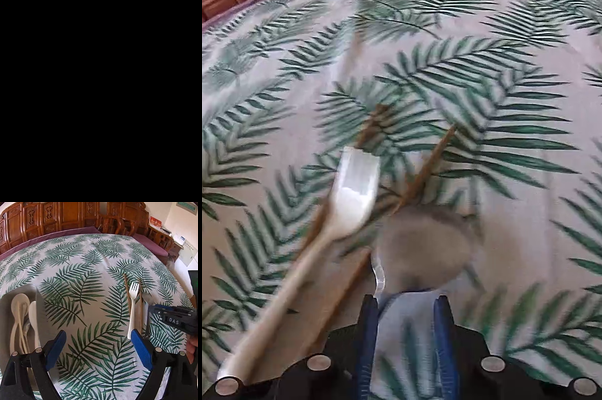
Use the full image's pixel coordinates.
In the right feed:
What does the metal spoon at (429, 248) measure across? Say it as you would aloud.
Five centimetres.
